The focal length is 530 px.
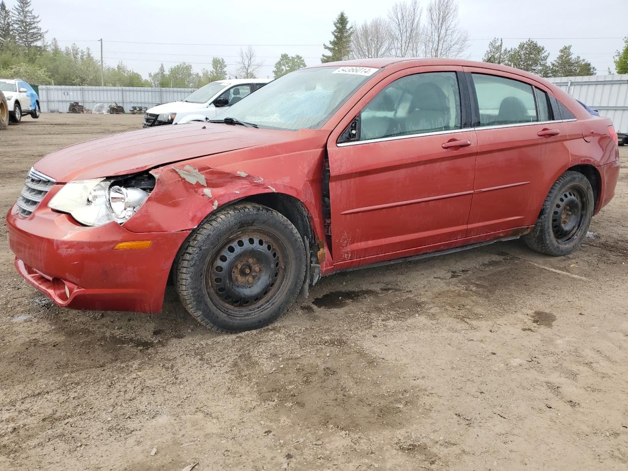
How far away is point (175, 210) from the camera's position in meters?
2.80

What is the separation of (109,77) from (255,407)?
83.8 m

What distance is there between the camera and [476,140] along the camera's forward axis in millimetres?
3859

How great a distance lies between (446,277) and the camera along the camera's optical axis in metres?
4.26

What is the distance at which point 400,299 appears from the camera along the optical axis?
380cm

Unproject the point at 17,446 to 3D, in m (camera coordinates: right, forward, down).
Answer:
(-1.20, 2.17, 0.86)

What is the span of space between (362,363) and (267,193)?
112 cm

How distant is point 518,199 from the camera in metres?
4.23

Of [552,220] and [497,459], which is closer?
[497,459]

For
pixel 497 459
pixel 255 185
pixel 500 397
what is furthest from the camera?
pixel 255 185

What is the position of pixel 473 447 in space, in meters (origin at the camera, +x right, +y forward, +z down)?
(0.66, 2.20, 0.88)

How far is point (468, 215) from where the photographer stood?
3970 mm

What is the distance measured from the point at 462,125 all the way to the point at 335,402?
7.52 feet

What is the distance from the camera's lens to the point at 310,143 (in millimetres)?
3239

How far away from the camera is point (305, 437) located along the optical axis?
2252 millimetres

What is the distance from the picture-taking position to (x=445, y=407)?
248 centimetres

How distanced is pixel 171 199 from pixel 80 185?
19.5 inches

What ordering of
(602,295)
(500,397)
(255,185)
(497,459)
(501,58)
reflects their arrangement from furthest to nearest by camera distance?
(501,58), (602,295), (255,185), (500,397), (497,459)

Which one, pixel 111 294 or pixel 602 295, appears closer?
pixel 111 294

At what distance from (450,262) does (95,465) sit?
3331mm

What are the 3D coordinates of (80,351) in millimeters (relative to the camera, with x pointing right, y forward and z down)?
(-1281, 2941, 638)

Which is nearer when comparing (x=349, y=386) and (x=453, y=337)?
(x=349, y=386)

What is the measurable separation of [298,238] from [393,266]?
148cm
